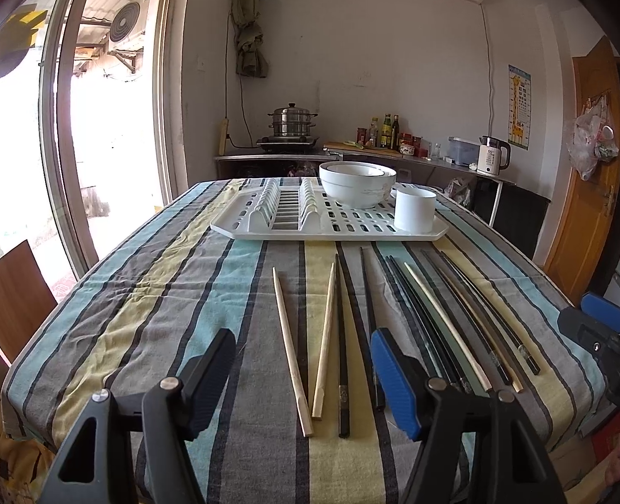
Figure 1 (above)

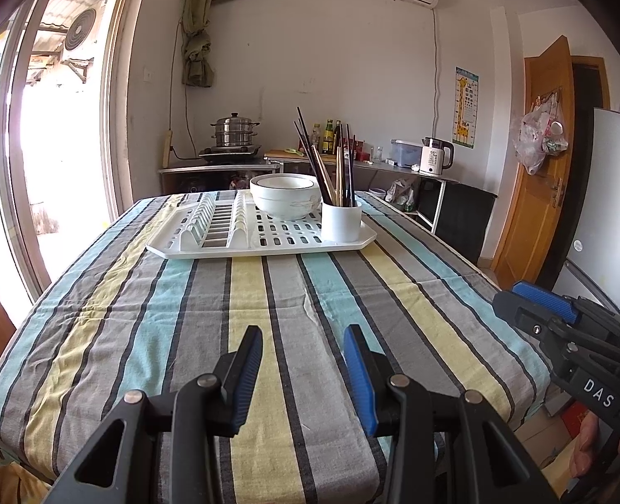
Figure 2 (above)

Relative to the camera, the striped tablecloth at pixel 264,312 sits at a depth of 26.6 cm.
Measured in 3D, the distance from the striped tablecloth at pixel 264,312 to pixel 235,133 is 141.2 cm.
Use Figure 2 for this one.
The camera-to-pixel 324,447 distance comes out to 13.8 cm.
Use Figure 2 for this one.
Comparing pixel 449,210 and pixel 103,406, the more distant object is pixel 449,210.
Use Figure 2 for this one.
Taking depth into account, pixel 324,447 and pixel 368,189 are 186.9 cm apart.
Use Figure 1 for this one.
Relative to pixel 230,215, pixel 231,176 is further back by 114.8 cm.
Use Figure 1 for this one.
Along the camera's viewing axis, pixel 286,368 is 17.7 cm out.
